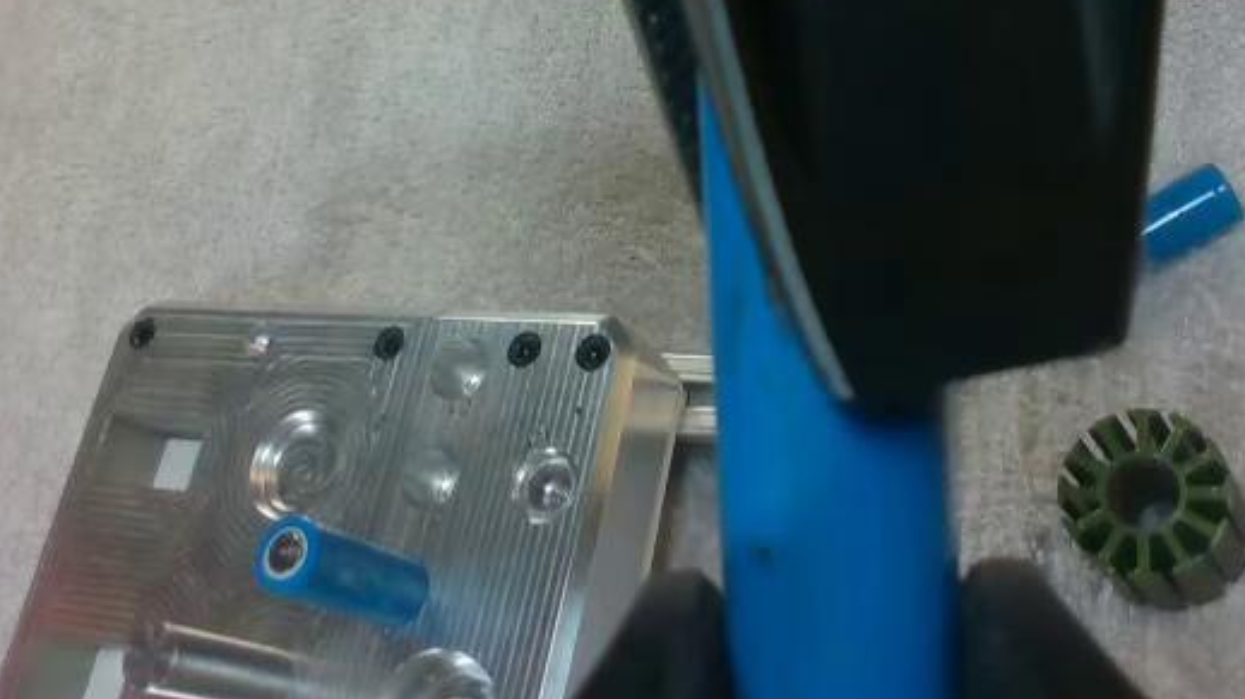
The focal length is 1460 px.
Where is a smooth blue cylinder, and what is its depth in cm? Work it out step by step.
Pixel: (335, 572)
Edges: (328, 609), (355, 538)
Size in the image = √((355 - 328)² + (609 - 538)²) = 76 px
True size ≈ 1.8 cm
Depth = focal length · true size / size in the image = 1460 · 1.8 / 76 = 34.6 cm
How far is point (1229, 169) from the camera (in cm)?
41.1
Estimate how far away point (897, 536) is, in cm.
8.9
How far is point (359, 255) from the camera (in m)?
0.52
